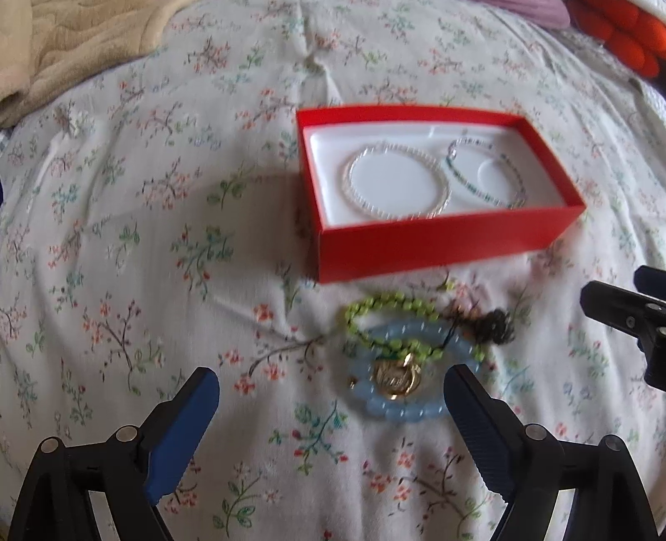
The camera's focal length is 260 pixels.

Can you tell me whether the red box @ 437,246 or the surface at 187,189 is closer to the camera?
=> the red box @ 437,246
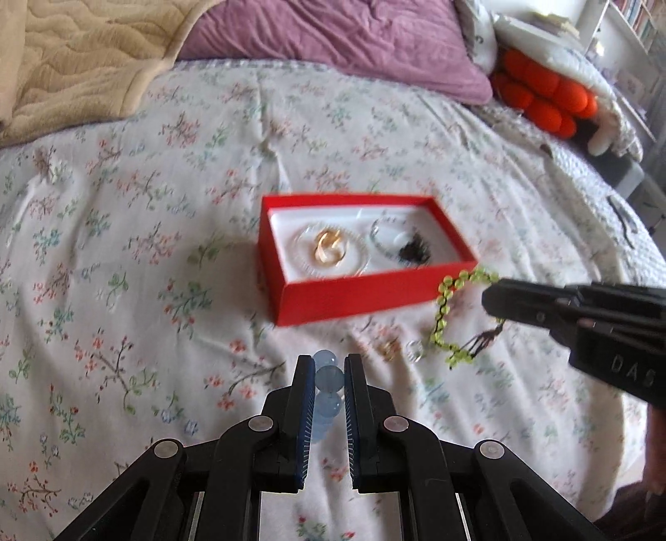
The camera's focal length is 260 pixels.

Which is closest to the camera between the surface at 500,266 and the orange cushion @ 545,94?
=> the surface at 500,266
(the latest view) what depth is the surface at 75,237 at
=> 23.8cm
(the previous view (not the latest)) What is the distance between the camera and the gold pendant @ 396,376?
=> 16.2cm
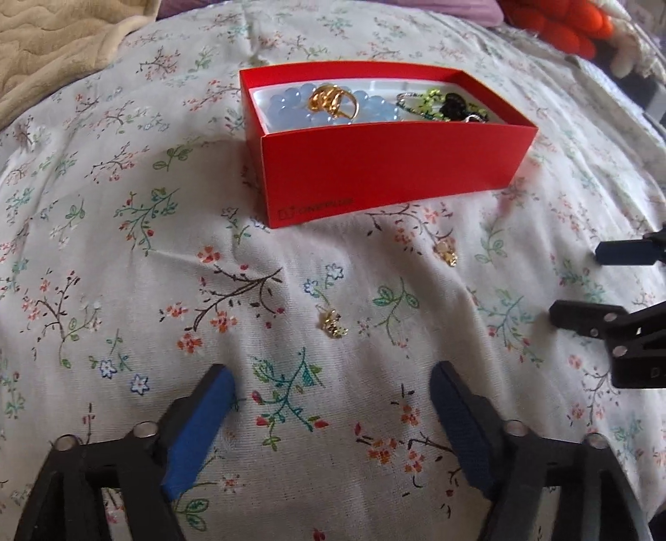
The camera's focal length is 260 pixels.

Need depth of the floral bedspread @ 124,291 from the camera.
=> 12.7cm
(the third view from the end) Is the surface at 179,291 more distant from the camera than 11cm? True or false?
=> true
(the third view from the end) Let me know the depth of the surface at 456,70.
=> 27.4cm
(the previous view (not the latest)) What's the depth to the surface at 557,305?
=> 11.5cm
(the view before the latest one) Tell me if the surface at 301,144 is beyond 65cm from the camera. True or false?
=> false
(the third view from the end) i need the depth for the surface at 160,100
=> 24.8cm
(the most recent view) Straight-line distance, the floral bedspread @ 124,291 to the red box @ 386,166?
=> 14.9cm
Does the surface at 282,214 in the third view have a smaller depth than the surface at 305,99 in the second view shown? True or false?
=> true
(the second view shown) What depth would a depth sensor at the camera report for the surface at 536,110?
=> 67.2cm
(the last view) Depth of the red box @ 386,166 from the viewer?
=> 14.8cm
